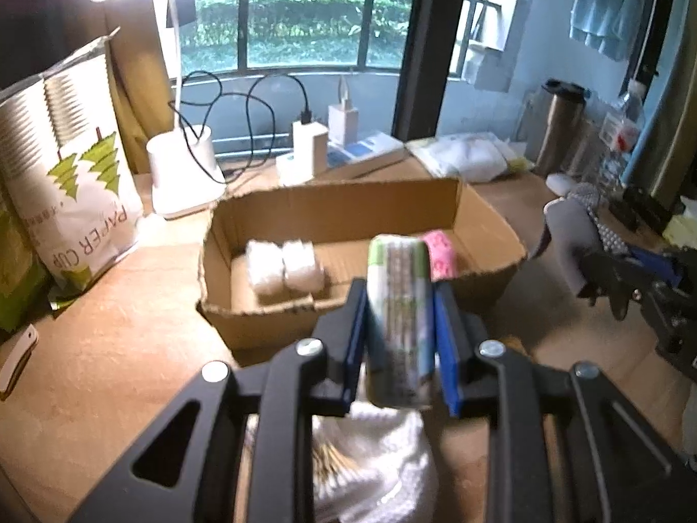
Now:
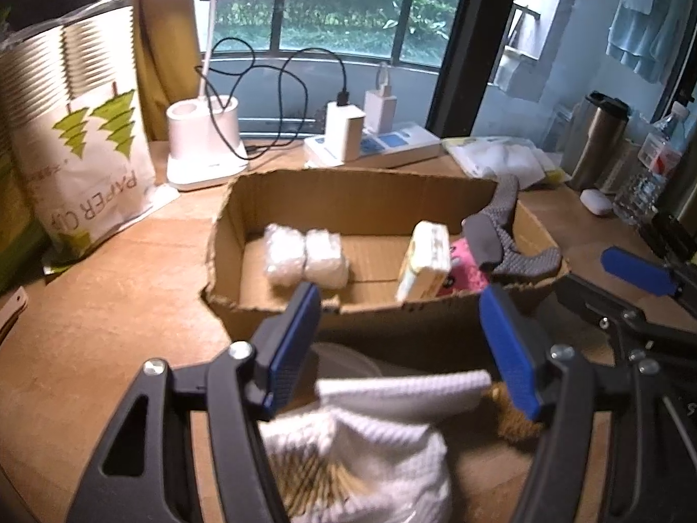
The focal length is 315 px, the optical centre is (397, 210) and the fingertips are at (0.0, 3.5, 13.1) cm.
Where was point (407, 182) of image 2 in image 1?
[372, 190]
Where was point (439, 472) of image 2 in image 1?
[418, 444]
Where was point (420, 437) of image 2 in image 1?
[397, 413]
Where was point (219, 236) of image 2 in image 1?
[207, 256]
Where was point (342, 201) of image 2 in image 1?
[313, 214]
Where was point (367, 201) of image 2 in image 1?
[336, 211]
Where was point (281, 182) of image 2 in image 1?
[257, 203]
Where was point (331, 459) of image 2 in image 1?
[321, 439]
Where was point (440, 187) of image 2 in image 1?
[403, 190]
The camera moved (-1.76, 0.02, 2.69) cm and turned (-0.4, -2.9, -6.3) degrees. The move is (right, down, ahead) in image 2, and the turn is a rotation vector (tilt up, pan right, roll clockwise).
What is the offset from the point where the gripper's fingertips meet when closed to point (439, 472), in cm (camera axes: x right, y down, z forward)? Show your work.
In image 1: (418, 444)
Lens distortion: too large to triangulate
Depth by eye ≈ 12.2 cm
Right of the camera ≈ 2.2 cm
Down from the camera ≈ 13.9 cm
From the fingertips = (right, down, depth) - fingertips = (2.2, 13.9, 12.2) - (0.0, 3.5, 13.1) = (2.2, 10.4, -0.9) cm
Would closing now pinch that exact spot? no
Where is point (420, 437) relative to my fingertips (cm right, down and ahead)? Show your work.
In image 1: (397, 413)
Lens distortion: too large to triangulate
Depth by eye ≈ 13.6 cm
Right of the camera ≈ 1.2 cm
Down from the camera ≈ 12.1 cm
From the fingertips = (right, down, depth) - fingertips = (1.2, 12.1, 13.6) - (0.0, 3.5, 13.1) = (1.2, 8.6, 0.5) cm
Would closing now pinch that exact spot? no
